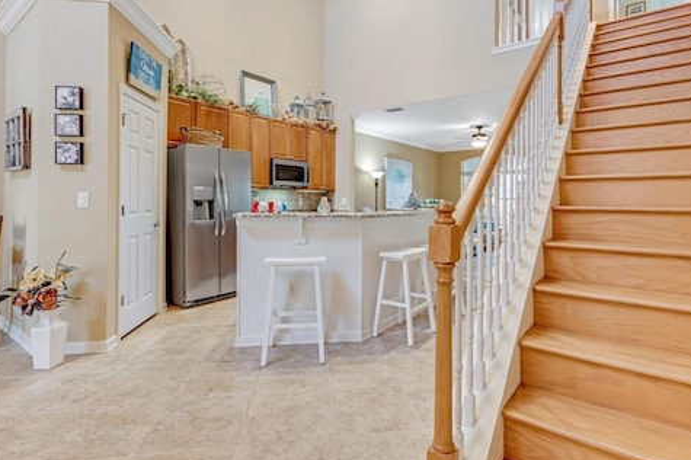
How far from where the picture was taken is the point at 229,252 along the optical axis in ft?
15.1

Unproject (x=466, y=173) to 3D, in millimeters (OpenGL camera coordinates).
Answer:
(2920, 1358, -9320)

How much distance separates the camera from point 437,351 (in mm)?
1209

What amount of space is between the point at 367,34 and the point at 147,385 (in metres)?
5.61

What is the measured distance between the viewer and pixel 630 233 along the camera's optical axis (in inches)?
73.2

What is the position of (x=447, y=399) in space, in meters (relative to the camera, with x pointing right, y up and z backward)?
(0.31, -0.50, -1.19)

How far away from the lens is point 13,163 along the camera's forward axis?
3.26 meters

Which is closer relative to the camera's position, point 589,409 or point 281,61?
point 589,409

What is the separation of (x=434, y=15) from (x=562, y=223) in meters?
4.43

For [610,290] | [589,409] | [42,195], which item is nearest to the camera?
[589,409]

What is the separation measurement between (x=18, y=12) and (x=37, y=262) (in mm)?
2000

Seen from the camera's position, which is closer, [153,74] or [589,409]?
[589,409]

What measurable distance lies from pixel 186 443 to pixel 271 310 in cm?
100

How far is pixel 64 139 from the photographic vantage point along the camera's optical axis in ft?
9.80

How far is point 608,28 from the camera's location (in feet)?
12.4

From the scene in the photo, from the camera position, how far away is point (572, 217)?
2012mm

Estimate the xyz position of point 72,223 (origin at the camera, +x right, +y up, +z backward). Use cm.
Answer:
(-201, 5, -302)

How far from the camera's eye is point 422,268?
340 centimetres

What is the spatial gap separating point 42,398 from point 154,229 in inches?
72.2

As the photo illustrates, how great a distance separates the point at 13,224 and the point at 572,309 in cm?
416

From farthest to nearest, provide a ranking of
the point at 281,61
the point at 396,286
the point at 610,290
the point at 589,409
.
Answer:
1. the point at 281,61
2. the point at 396,286
3. the point at 610,290
4. the point at 589,409

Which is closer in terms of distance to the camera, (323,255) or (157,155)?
(323,255)

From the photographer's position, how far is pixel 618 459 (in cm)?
117
